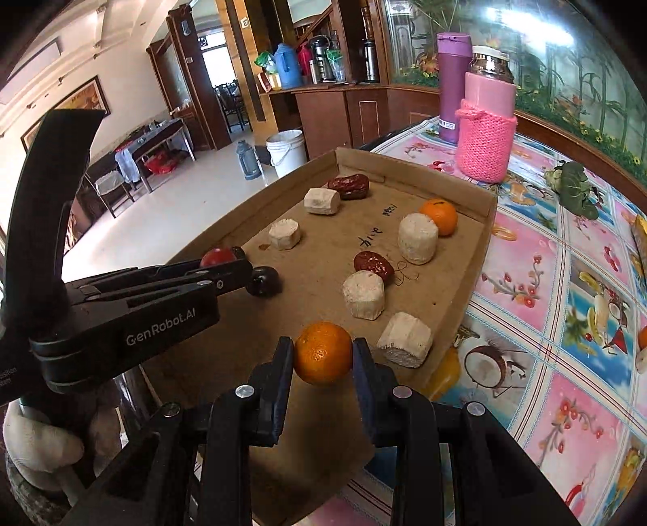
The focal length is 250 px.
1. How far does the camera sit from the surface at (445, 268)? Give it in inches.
7.3 in.
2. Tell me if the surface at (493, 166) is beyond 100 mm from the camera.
Yes.
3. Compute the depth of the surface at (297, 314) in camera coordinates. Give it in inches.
7.0 in.
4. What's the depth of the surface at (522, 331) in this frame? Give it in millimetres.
139 mm.
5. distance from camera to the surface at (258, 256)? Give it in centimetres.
22.7 cm.
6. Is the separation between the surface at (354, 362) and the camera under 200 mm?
Yes.
